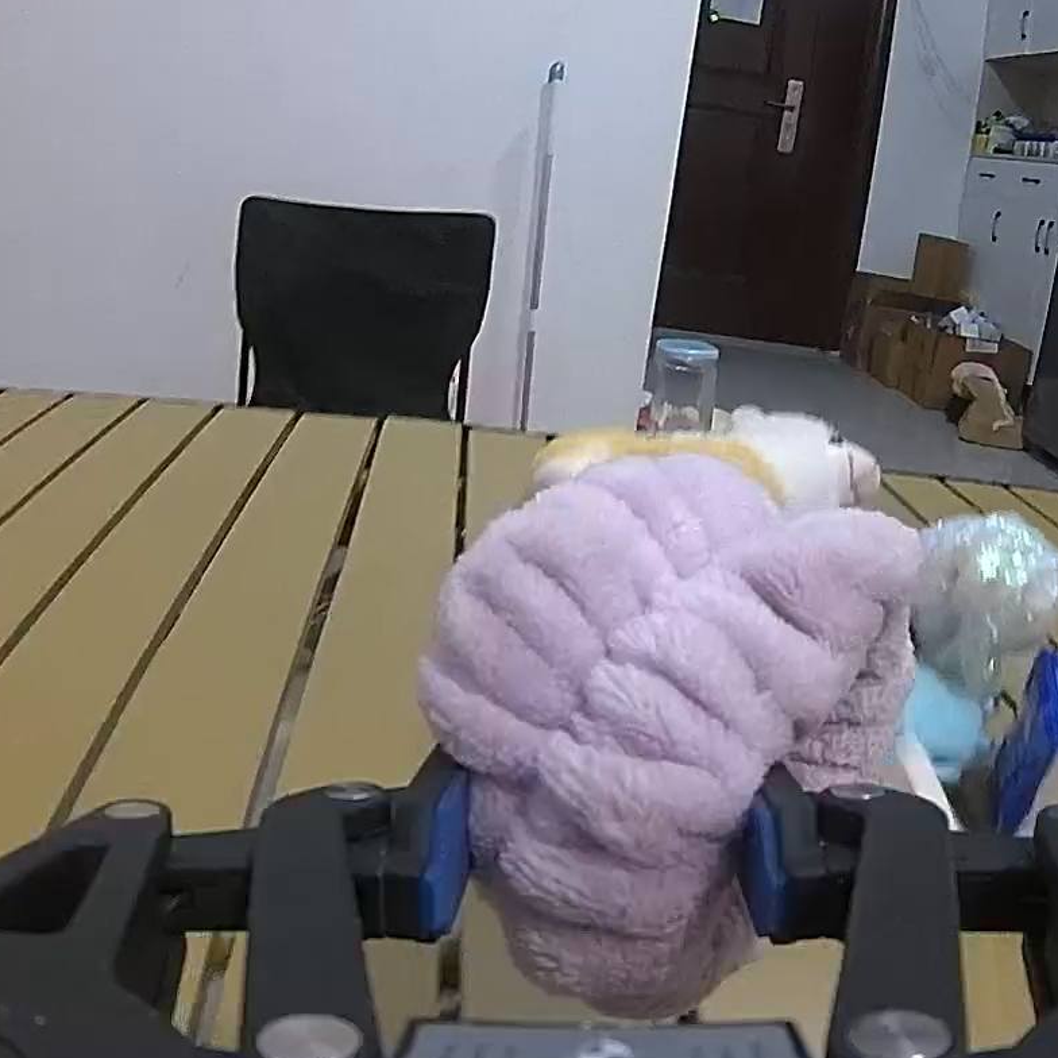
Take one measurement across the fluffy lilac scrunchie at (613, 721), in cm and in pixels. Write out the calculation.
Real size ≈ 8.0 cm
Edges: (560, 995), (732, 470)
Size in pixels = √((732 − 560)² + (995 − 470)²) = 552 px
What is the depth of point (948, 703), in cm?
33.3
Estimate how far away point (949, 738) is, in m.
0.326
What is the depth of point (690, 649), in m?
0.126
